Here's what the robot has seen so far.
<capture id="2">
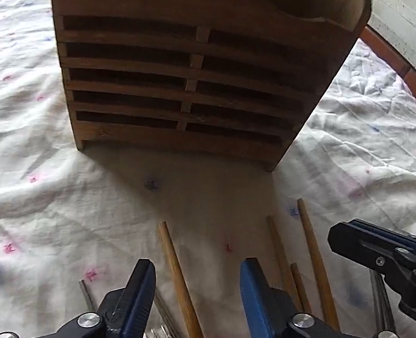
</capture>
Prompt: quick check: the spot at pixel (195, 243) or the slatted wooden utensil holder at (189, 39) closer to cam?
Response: The slatted wooden utensil holder at (189, 39)

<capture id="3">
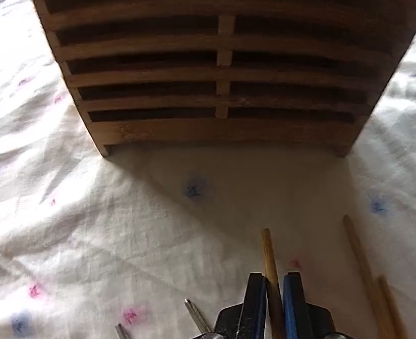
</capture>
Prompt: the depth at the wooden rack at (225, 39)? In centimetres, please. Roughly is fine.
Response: Roughly 11 cm

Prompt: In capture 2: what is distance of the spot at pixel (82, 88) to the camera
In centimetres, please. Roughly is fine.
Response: Roughly 14 cm

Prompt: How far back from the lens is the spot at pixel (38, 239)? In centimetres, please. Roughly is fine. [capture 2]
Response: Roughly 14 cm

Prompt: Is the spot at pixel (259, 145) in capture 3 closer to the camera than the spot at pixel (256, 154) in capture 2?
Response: Yes

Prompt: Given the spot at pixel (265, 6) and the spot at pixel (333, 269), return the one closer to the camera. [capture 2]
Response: The spot at pixel (265, 6)

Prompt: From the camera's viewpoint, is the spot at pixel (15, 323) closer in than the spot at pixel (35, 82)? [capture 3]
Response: Yes

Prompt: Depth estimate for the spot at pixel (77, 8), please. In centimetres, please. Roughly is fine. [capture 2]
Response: Roughly 11 cm

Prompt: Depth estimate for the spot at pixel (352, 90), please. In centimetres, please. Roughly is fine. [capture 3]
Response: Roughly 13 cm

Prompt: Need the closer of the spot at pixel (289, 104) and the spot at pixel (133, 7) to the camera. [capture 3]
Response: The spot at pixel (133, 7)

